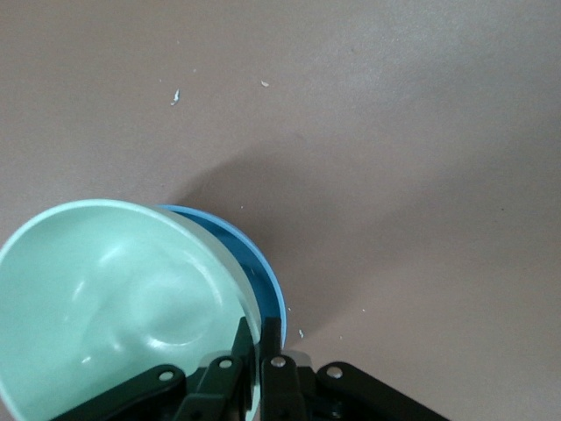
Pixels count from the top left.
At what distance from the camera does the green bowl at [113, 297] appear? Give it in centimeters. about 20.2 cm
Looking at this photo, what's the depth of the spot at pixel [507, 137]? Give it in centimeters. about 21.5 cm
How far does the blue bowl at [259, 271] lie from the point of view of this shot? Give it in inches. about 8.7 in
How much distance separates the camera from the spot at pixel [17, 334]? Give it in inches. about 6.6 in
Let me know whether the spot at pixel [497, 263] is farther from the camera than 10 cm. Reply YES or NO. YES
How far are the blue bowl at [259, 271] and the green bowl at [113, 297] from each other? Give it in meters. about 0.089 m
